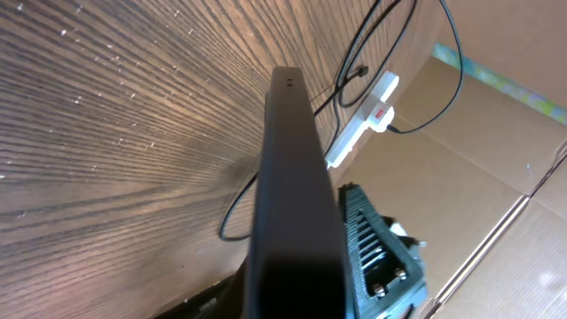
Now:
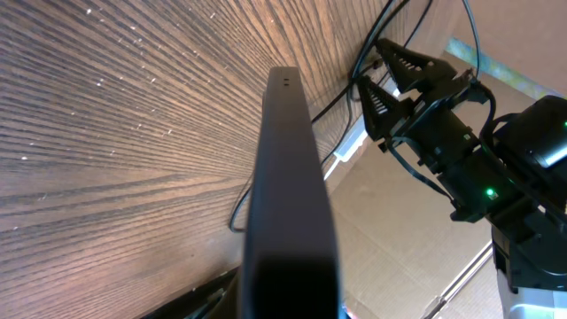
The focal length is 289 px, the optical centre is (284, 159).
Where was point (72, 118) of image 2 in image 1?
[50, 135]
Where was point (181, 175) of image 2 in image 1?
[166, 187]
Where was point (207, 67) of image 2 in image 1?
[188, 81]
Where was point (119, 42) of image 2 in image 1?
[95, 61]
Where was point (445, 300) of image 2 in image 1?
[440, 302]
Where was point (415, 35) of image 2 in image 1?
[400, 42]
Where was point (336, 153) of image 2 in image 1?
[326, 159]
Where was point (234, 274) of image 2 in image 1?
[228, 283]
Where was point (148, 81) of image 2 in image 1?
[127, 96]
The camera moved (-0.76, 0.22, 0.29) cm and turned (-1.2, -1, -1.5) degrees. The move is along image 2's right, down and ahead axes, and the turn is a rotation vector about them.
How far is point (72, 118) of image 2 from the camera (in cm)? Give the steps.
Same point in image 1: (50, 135)
Lens distortion: small
With the camera's turn undone = (50, 135) rotated by (1.2, 1, 1.5) degrees = (59, 123)
Parallax in x = 59 - 72 = -13 px
Pixels from centre = 59 - 284 = -225 px
Depth = (focal length * move right - pixels from centre * move ahead) / parallax = (289 * (-0.76) - (-225) * 0.29) / (-13) = (-219.64 - (-65.25)) / (-13) = -154.39 / (-13) = 11.9 cm
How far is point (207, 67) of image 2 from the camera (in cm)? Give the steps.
Same point in image 1: (188, 81)
Lens distortion: small
With the camera's turn undone = (188, 81) rotated by (1.2, 1, 1.5) degrees = (195, 72)
Parallax in x = 195 - 207 = -12 px
Pixels from centre = 195 - 284 = -89 px
Depth = (focal length * move right - pixels from centre * move ahead) / parallax = (289 * (-0.76) - (-89) * 0.29) / (-12) = (-219.64 - (-25.81)) / (-12) = -193.83 / (-12) = 16.2 cm
